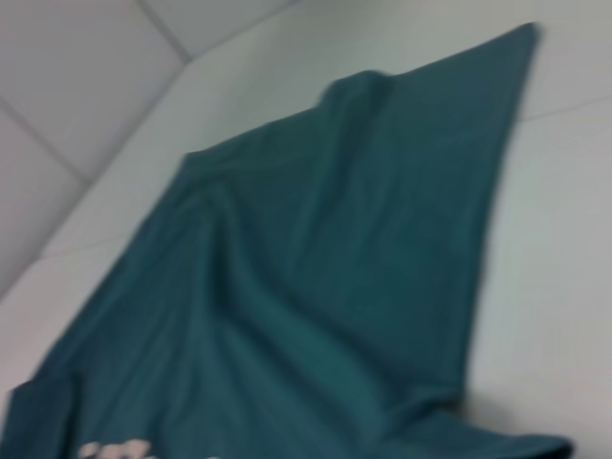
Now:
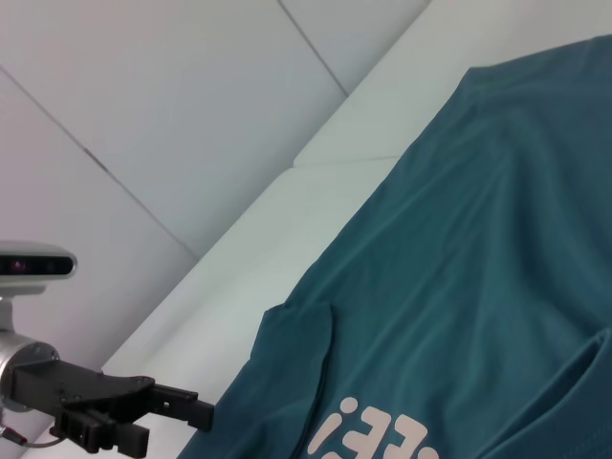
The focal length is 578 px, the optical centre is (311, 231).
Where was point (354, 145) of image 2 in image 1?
[96, 229]
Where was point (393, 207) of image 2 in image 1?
[127, 275]
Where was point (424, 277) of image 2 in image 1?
[150, 328]
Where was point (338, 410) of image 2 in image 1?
[77, 457]
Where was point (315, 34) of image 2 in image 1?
[48, 133]
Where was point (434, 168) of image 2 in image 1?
[160, 238]
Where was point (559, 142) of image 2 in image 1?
[244, 204]
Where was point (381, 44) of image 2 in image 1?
[117, 137]
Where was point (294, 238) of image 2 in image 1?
[41, 323]
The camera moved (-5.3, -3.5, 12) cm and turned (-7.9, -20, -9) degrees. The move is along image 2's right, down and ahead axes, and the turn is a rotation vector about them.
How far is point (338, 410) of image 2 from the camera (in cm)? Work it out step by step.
Match in image 1: (77, 457)
Lens distortion: small
Corrected for the turn = (77, 457) rotated by (7.9, 20, 9) degrees = (272, 336)
Disparity in y = 336 - 410 = -74 px
Pixels from centre = 336 - 231 = 105 px
Depth = (focal length × move down - pixels from centre × move ahead) / disparity = (578 × (-3.5) - 105 × 12) / (-74) = (-2023 - 1260) / (-74) = -3283 / (-74) = 44.4 cm
